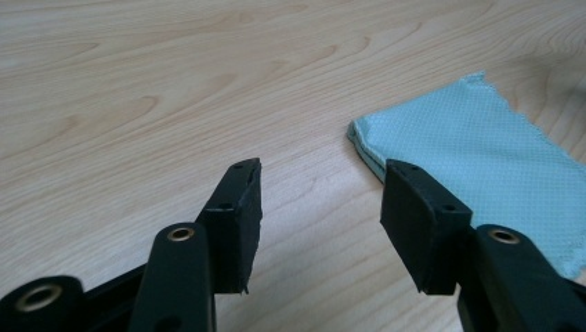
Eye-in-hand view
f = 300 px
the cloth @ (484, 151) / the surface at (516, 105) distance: 0.064 meters
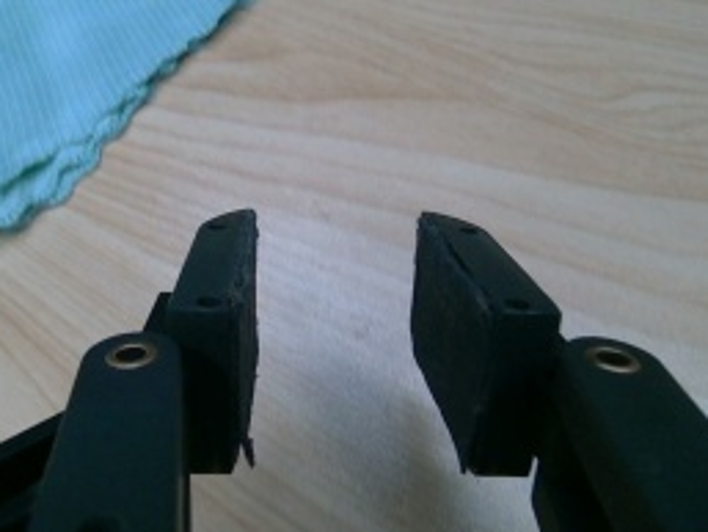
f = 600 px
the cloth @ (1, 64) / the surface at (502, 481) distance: 0.200 meters
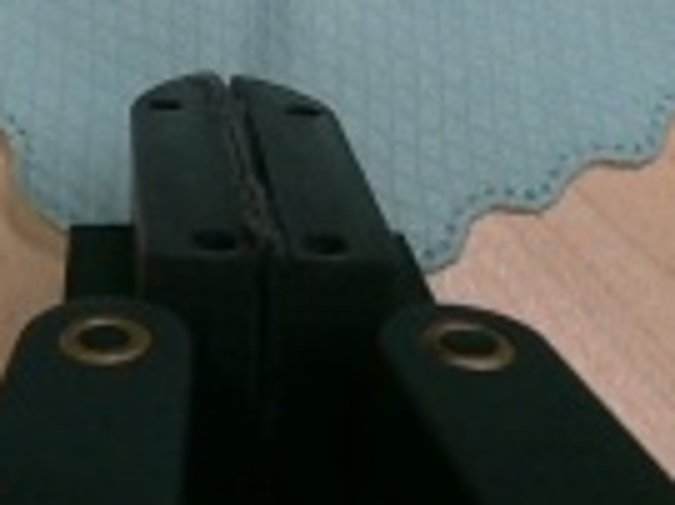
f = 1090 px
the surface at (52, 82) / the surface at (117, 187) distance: 0.015 meters
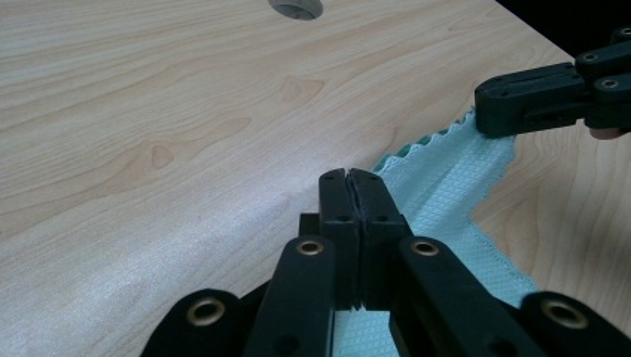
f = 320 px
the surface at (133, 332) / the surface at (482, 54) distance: 0.356 meters
